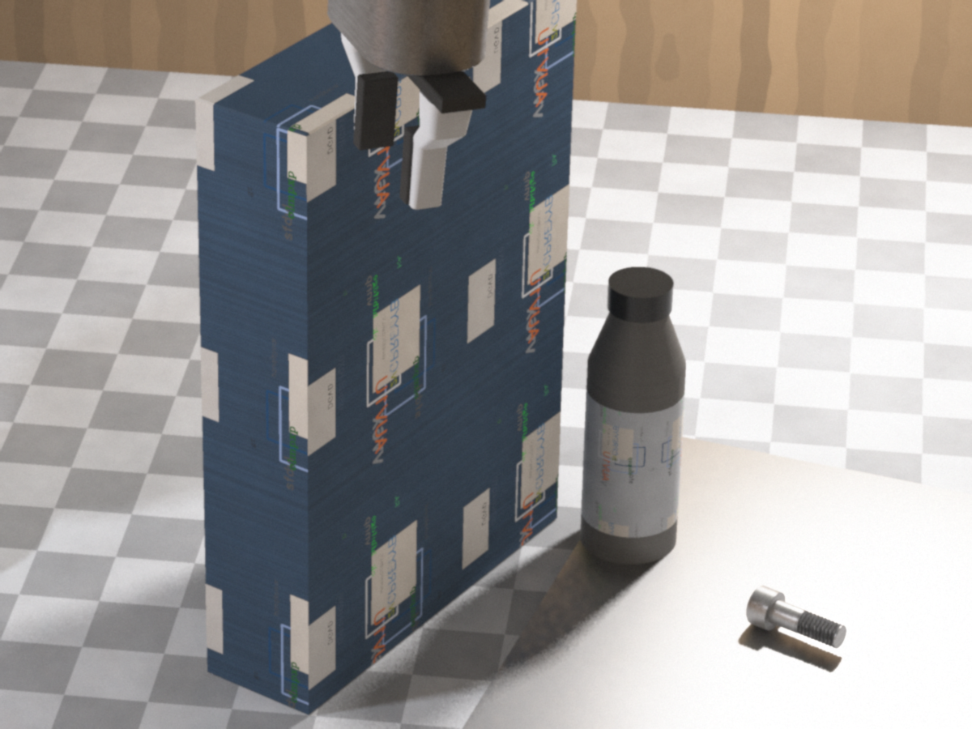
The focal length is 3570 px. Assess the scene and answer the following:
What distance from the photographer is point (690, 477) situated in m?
1.740

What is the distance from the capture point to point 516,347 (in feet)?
5.319

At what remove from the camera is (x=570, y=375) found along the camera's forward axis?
1826mm

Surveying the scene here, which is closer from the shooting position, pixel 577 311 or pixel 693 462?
pixel 693 462

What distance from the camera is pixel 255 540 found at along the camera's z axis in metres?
1.536

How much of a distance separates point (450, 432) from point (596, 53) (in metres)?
0.546

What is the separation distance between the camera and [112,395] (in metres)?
1.798

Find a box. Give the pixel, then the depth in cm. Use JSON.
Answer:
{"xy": [375, 352], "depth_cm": 151.7}

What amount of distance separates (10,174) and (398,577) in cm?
51.4

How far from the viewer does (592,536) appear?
1.674 metres

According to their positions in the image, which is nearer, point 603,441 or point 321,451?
point 321,451

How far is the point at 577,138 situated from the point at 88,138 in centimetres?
28.1

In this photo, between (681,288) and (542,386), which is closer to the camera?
(542,386)

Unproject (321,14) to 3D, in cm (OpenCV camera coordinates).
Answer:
(-9.6, -20.6, 209.7)

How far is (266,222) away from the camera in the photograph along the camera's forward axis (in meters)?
1.454

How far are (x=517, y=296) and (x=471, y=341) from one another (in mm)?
37

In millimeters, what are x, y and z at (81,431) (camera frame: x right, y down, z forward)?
(-200, 33, 1768)

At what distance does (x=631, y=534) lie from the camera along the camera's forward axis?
166.3 cm
